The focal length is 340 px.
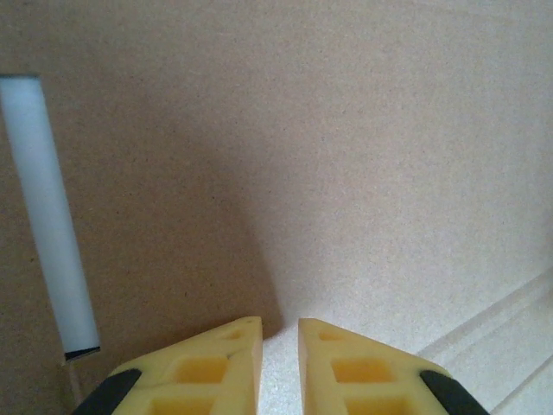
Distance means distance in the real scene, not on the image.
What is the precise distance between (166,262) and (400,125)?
90mm

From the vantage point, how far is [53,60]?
6.6 centimetres

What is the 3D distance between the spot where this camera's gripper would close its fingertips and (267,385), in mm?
21

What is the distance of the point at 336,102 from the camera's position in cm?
10.4

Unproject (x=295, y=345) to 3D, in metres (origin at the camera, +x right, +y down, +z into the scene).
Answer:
(0.006, 0.042, 0.107)

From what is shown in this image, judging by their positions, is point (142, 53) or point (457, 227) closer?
point (142, 53)

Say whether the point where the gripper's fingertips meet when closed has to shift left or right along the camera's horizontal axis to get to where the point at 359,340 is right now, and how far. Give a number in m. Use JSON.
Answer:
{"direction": "right", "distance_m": 0.018}

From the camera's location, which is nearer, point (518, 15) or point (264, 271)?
point (264, 271)

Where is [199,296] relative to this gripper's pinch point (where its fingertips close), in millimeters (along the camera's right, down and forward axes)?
(-21, -12, -6)

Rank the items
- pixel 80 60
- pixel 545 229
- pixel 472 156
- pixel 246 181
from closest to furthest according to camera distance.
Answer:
pixel 80 60
pixel 246 181
pixel 472 156
pixel 545 229

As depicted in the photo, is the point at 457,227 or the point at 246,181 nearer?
the point at 246,181

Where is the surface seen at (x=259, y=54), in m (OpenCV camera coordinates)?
(-0.004, -0.040, 0.089)

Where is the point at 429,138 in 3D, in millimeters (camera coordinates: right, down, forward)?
(58, -27, 129)

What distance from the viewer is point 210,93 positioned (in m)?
0.083

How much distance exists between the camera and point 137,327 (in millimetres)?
81

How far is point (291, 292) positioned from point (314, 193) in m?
0.031

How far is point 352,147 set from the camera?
109mm

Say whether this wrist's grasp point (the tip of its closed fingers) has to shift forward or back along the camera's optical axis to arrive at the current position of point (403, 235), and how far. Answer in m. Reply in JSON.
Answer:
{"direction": "forward", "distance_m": 0.034}

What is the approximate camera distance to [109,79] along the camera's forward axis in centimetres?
7.1

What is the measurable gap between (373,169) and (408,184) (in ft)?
0.064

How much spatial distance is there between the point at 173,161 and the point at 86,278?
1.26 inches

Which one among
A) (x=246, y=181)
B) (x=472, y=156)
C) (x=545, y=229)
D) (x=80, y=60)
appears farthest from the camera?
(x=545, y=229)

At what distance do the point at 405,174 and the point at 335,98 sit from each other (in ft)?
0.136

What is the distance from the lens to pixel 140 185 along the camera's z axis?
7.7 centimetres

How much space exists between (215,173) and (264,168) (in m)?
0.014

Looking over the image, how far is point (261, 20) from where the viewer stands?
0.088m

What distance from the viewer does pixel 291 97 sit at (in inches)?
3.75
